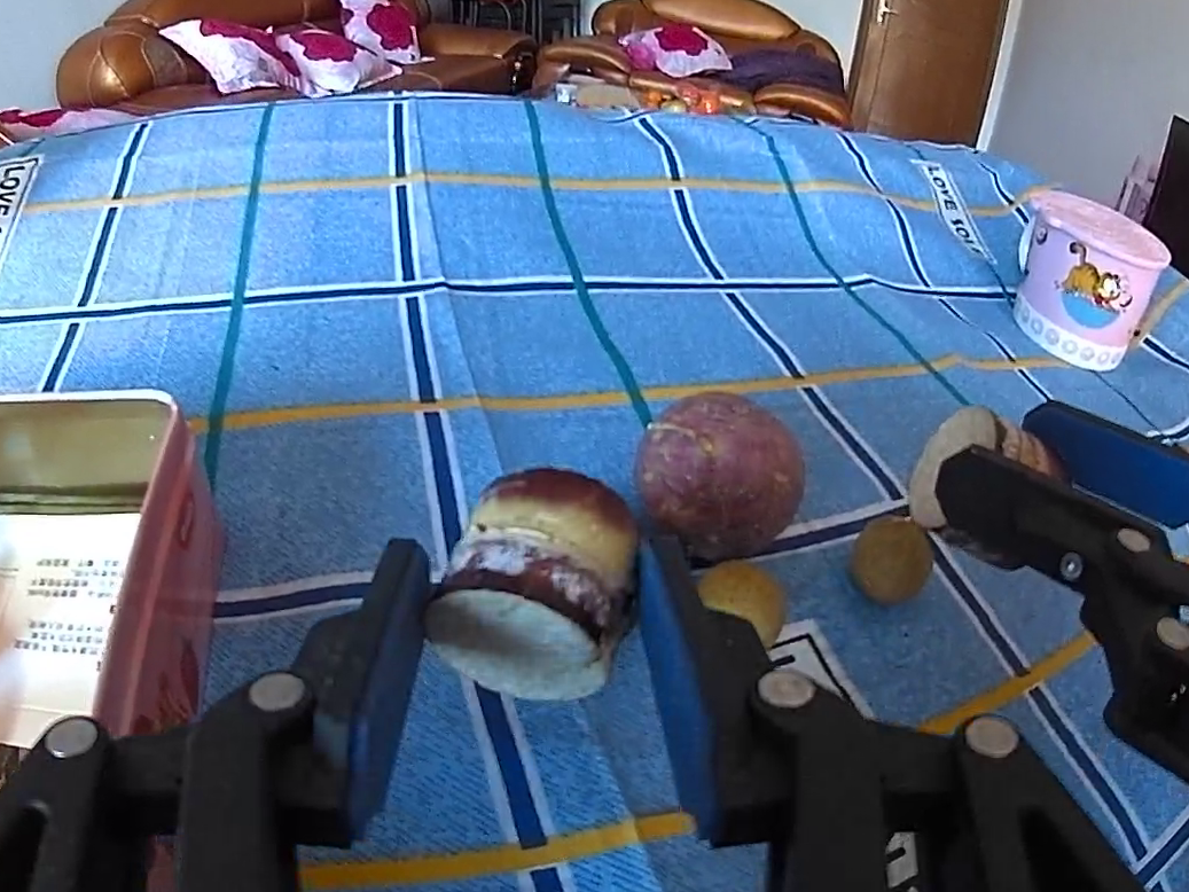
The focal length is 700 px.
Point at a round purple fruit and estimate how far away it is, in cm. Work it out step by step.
Location: (719, 474)
Edge pixels: (658, 420), (783, 530)
Apparent size = sqrt((783 - 658)^2 + (530 - 420)^2) = 167 px
Physical size: about 4.7 cm
Depth = focal length * physical size / apparent size = 700 * 4.7 / 167 = 19.7 cm
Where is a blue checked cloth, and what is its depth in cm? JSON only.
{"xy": [436, 237], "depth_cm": 32.8}
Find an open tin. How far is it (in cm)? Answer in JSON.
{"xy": [14, 423], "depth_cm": 16.5}
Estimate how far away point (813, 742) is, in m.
0.067
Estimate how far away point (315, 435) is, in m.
0.231
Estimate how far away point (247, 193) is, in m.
0.330
